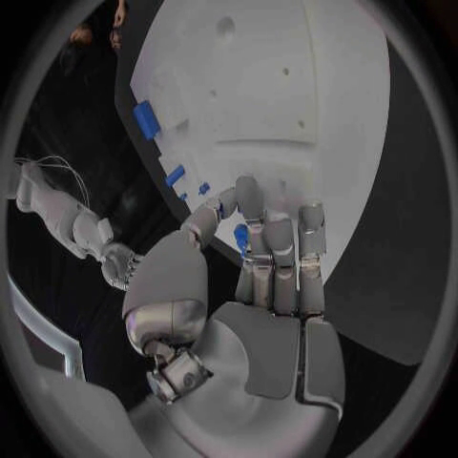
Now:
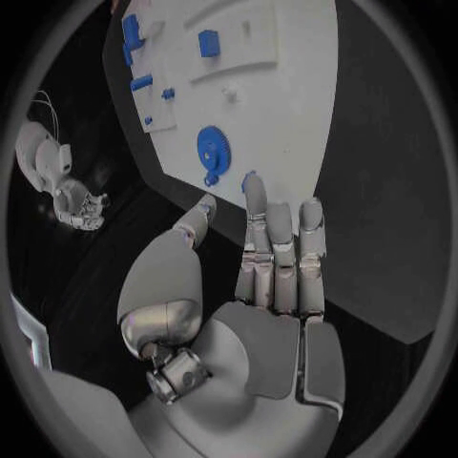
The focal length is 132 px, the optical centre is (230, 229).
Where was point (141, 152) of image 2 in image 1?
[171, 197]
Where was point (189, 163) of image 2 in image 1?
[224, 232]
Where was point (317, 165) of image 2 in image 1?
[329, 271]
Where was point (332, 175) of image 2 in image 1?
[341, 275]
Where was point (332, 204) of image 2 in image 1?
[339, 288]
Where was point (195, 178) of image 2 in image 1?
[230, 242]
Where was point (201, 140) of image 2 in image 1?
[239, 235]
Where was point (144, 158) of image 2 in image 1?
[174, 202]
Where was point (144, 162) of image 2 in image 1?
[174, 204]
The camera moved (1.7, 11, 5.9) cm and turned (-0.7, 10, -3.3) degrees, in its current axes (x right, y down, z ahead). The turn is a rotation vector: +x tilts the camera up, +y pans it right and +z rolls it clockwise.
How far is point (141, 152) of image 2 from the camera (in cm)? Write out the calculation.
Match in image 1: (171, 197)
Lens distortion: too large to triangulate
Depth by eye ≈ 41.2 cm
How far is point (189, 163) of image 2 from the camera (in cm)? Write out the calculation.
Match in image 1: (224, 232)
Lens distortion: too large to triangulate
Depth by eye ≈ 25.5 cm
